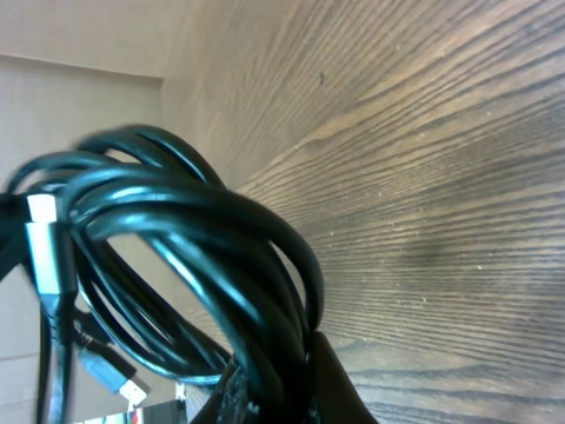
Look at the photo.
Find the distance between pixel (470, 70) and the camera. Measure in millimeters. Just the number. 178
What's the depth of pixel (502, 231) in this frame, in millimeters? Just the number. 168
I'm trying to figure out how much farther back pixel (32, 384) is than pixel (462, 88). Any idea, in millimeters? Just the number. 572
